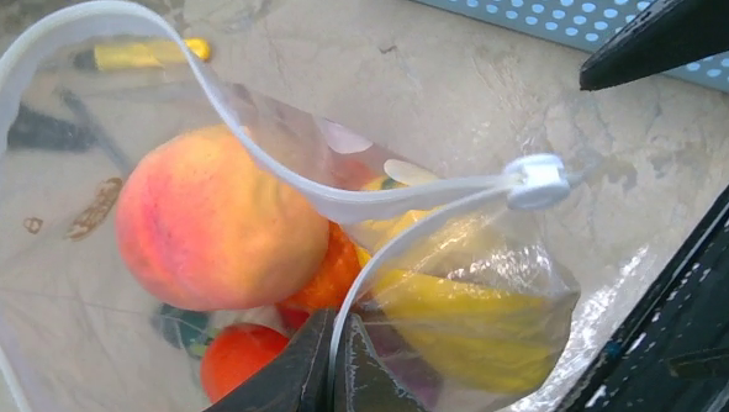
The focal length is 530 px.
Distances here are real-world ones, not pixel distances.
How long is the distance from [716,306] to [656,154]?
0.373 ft

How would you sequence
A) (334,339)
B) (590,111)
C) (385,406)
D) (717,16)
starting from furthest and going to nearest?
1. (590,111)
2. (717,16)
3. (334,339)
4. (385,406)

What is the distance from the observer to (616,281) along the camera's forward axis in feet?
1.204

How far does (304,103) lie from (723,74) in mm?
300

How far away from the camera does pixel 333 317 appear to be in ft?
0.438

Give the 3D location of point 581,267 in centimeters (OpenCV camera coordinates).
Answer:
(15.2, 4.3, 36.9)

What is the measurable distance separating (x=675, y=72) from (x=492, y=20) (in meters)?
0.138

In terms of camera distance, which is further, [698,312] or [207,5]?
[207,5]

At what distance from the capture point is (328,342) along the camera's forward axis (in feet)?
0.372

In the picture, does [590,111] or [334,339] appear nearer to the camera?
[334,339]

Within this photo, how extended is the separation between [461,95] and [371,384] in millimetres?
338

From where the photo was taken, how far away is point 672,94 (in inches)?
15.76

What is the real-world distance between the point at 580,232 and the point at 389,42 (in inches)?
7.85

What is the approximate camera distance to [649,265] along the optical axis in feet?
1.212

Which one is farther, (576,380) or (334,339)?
(576,380)

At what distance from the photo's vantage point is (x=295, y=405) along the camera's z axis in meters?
0.080

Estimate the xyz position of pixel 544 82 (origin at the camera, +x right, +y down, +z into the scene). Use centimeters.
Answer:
(13.5, -9.2, 40.3)

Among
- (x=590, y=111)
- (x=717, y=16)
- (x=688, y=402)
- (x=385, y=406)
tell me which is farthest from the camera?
(x=590, y=111)

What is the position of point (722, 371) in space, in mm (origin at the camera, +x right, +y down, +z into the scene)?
(91, 42, 132)

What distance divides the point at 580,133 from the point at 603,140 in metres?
0.018

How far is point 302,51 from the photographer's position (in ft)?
1.346

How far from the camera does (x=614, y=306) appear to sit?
363 millimetres

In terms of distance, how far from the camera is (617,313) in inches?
14.23
